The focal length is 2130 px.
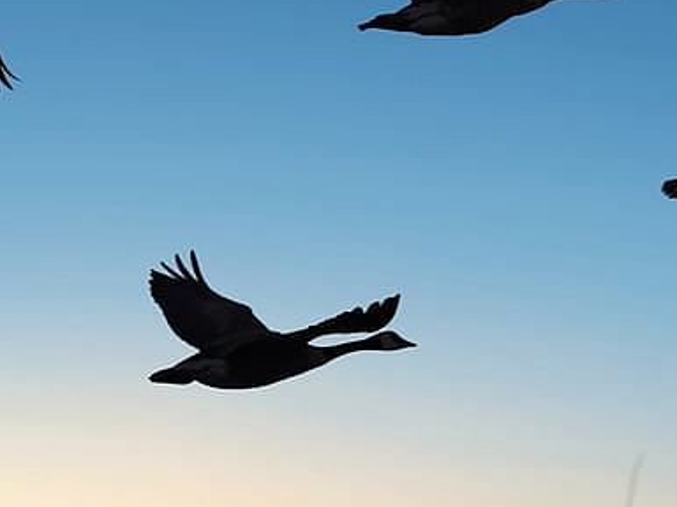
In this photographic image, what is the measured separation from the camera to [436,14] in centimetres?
984

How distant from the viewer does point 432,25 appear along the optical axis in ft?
32.0

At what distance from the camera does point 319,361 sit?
8914 millimetres

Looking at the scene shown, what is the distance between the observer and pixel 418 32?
31.9 ft

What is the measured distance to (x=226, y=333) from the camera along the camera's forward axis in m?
11.6

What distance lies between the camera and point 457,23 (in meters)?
9.83
